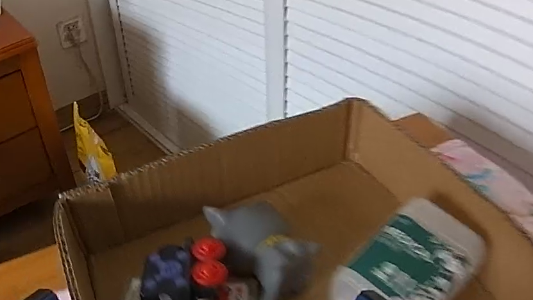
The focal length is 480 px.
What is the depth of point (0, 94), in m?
0.954
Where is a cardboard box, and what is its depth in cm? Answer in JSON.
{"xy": [335, 169], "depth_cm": 40.0}
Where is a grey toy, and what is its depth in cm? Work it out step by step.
Pixel: (253, 230)
Edge pixels: (232, 209), (301, 289)
Size in pixels = √((301 − 232)² + (289 − 209)²) = 106 px
Real size ≈ 6.9 cm
Distance from the camera = focal length × real size ÷ size in pixels = 480 × 6.9 ÷ 106 = 31.2 cm
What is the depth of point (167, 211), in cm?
35.6
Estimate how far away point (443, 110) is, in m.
0.556
